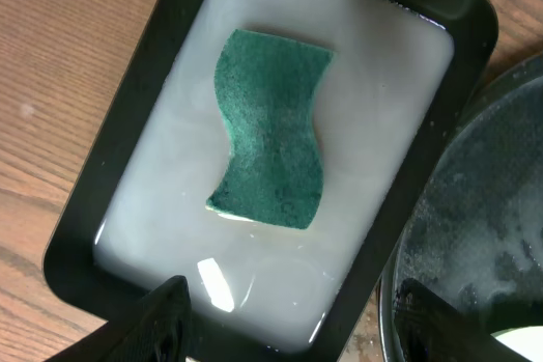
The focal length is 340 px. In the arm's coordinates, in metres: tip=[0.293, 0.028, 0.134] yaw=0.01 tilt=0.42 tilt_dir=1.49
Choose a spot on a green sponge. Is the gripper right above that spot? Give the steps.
Green sponge: at (272, 66)
Spot straight below the gripper: (285, 224)
Error right in the picture ≈ -0.009 m
Error up in the picture ≈ 0.095 m
Picture right, in the arm's axes = (cos(yaw), sin(yaw)) = (cos(0.01), sin(0.01)) = (1.000, 0.010)
Picture up, in the arm's axes = (-sin(yaw), cos(yaw)) = (-0.010, 1.000)
Move = error right * picture right + error up * picture up = -0.009 * (1.000, 0.010) + 0.095 * (-0.010, 1.000) = (-0.010, 0.095) m
New position = tip + move = (0.293, 0.028) + (-0.010, 0.095) = (0.283, 0.123) m
Length of the move = sqrt((-0.010)^2 + 0.095^2) = 0.096 m
Lined up (within 0.02 m)? 0.096 >= 0.02, so no
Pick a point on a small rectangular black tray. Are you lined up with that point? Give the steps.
Small rectangular black tray: at (85, 285)
Spot straight below the gripper: (285, 224)
Error right in the picture ≈ -0.127 m
Error up in the picture ≈ -0.042 m
Picture right, in the arm's axes = (cos(yaw), sin(yaw)) = (cos(0.01), sin(0.01)) = (1.000, 0.010)
Picture up, in the arm's axes = (-sin(yaw), cos(yaw)) = (-0.010, 1.000)
Move = error right * picture right + error up * picture up = -0.127 * (1.000, 0.010) + (-0.042) * (-0.010, 1.000) = (-0.127, -0.043) m
New position = tip + move = (0.293, 0.028) + (-0.127, -0.043) = (0.166, -0.015) m
Length of the move = sqrt((-0.127)^2 + (-0.043)^2) = 0.134 m
Lined up (within 0.02 m)? 0.134 >= 0.02, so no
